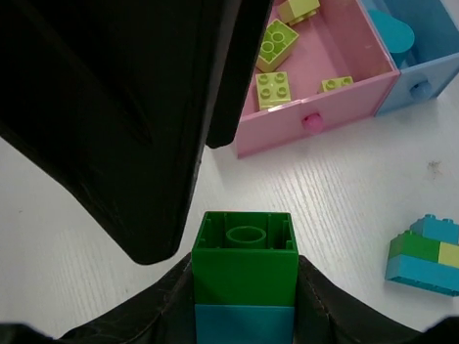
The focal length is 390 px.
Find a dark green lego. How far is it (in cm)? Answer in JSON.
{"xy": [245, 260], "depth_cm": 11.4}
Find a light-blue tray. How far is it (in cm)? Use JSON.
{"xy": [426, 70], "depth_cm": 33.4}
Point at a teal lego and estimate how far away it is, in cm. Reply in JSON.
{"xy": [243, 328], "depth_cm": 12.3}
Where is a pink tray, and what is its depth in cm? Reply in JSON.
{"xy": [327, 111], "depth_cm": 34.8}
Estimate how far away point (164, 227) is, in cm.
9.3
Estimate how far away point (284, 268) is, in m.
0.12
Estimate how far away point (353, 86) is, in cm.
31.9
